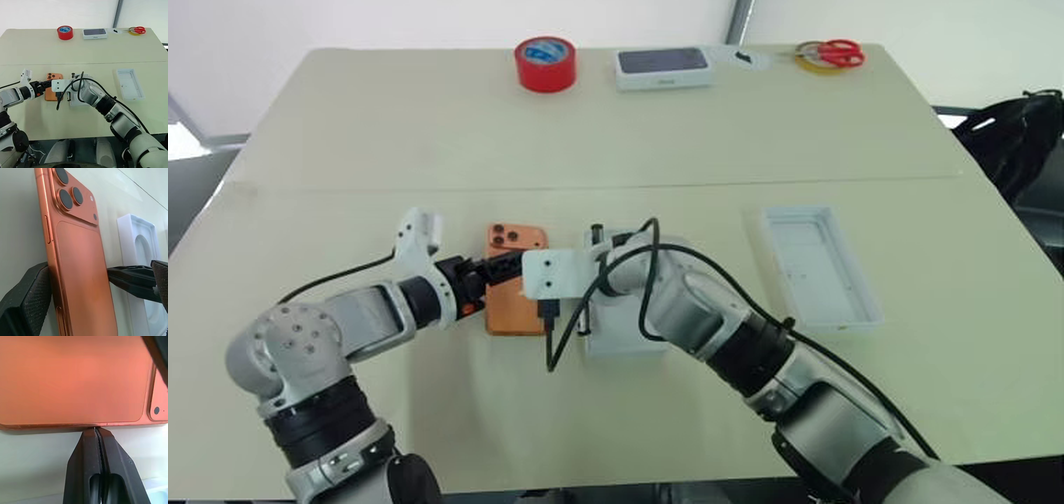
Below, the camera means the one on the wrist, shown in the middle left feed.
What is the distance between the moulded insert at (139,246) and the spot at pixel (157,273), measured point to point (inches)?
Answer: It's about 5.7 inches.
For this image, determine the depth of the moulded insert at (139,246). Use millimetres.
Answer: Approximately 227 millimetres.
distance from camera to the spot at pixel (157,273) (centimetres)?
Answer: The camera is 9.0 centimetres from the spot at pixel (157,273).
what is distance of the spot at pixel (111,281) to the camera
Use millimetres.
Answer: I'd say 148 millimetres.
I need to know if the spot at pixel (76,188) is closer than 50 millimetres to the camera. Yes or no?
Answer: no
